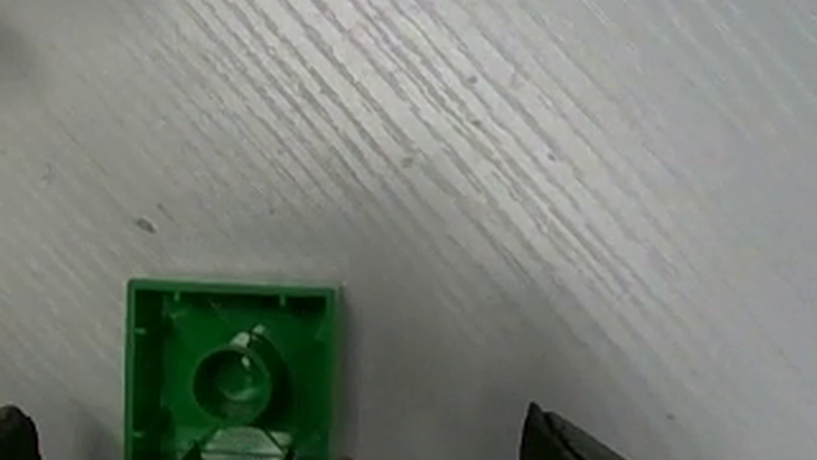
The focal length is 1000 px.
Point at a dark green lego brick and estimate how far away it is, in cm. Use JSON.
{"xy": [230, 364], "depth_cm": 15.4}
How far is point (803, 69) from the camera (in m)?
0.164
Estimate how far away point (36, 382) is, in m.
0.177
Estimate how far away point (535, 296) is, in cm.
17.0
